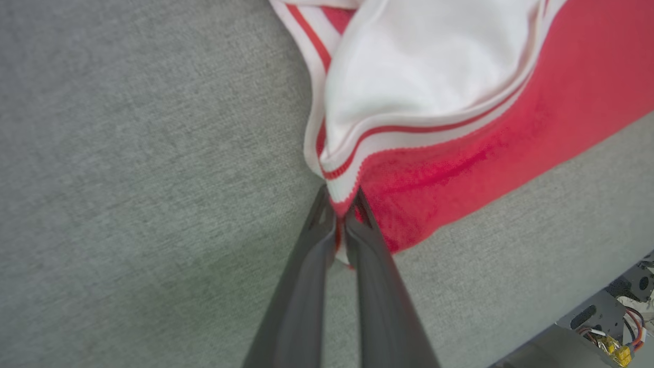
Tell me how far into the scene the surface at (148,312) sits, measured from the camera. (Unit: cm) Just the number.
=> 10.0
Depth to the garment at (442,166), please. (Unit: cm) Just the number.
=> 10.7
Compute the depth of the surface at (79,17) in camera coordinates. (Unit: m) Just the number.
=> 0.080
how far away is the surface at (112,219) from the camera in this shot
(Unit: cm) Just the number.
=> 9.2
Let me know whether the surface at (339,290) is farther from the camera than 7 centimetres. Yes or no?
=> yes
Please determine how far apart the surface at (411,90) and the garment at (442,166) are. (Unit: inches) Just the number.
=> 1.5
